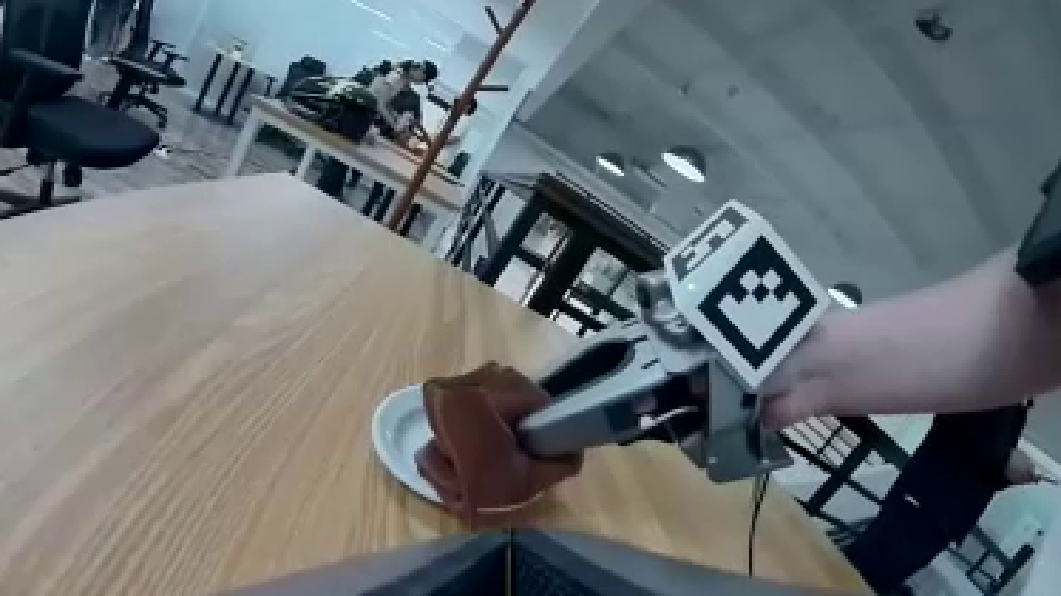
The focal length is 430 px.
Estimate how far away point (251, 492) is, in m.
0.187
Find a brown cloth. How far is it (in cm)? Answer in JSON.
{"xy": [478, 464], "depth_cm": 21.9}
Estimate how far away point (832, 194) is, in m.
4.439
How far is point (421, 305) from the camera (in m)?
0.558
